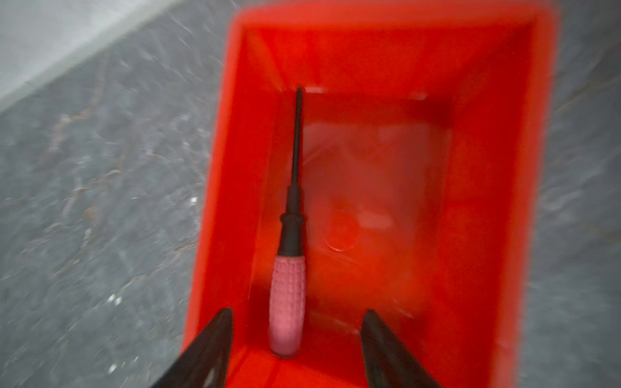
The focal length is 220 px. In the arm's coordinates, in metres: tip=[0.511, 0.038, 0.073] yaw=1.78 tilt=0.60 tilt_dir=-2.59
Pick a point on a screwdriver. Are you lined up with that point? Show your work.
Screwdriver: pixel (288, 293)
Going straight down, the gripper lands at: (315, 280)
Gap right in the image ≈ -0.014 m
Gap up in the image ≈ -0.002 m
Image right, in the arm's axes = (cos(yaw), sin(yaw)) = (cos(1.78), sin(1.78)) = (-0.208, 0.978)
Image up, in the arm's axes = (-sin(yaw), cos(yaw)) = (-0.978, -0.208)
Move = gap right * image right + gap up * image up = -0.014 * (-0.208, 0.978) + (-0.002) * (-0.978, -0.208) = (0.005, -0.013) m
New position = tip + move = (0.511, 0.038) + (0.005, -0.013) = (0.516, 0.025) m
Distance to move = sqrt(0.005^2 + (-0.013)^2) = 0.014 m
Lined up (within 0.02 m)? 0.014 < 0.02, so yes
